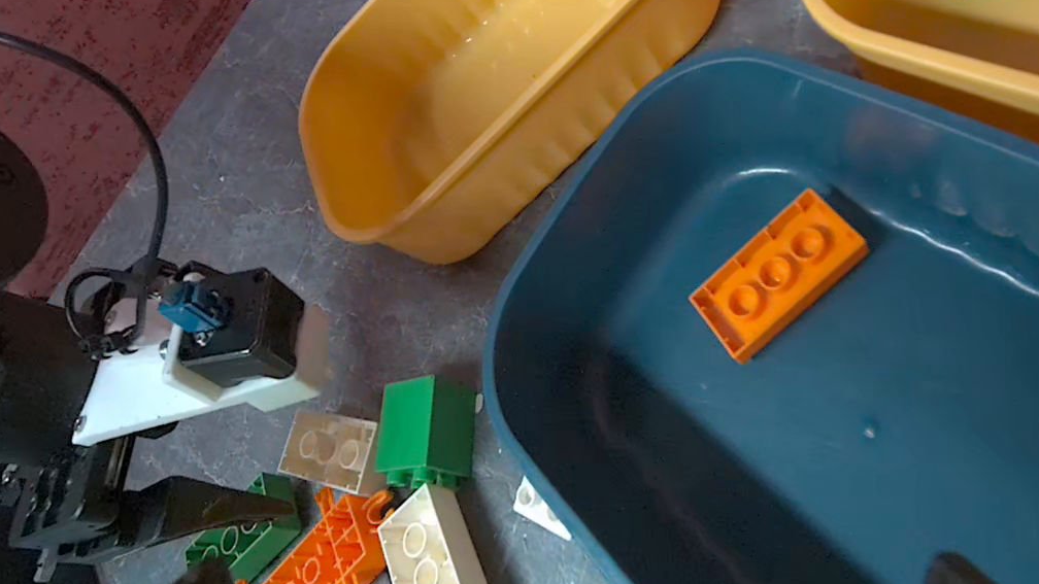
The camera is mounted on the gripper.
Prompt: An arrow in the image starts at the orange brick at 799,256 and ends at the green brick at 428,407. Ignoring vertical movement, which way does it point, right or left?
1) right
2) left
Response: 2

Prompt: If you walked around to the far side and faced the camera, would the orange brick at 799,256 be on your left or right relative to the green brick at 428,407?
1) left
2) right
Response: 1

